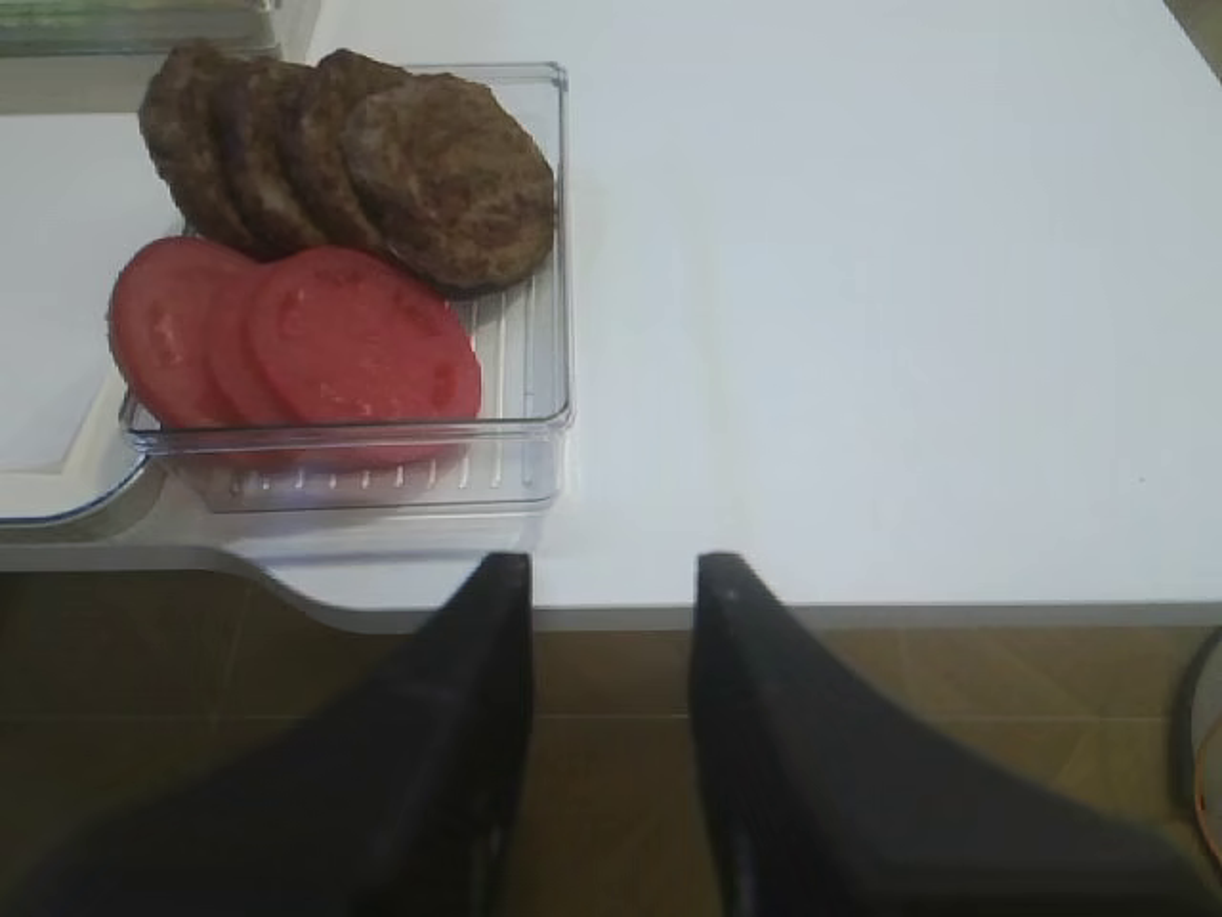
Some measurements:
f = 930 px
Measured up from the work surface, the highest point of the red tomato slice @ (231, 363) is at 2.0 inches.
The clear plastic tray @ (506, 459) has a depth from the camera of 12.9 inches.
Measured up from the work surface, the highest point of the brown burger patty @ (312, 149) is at 2.7 inches.
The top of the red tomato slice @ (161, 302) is 2.6 inches above the work surface.
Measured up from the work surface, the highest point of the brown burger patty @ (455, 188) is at 2.5 inches.
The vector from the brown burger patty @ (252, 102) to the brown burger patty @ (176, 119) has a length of 1.1 inches.
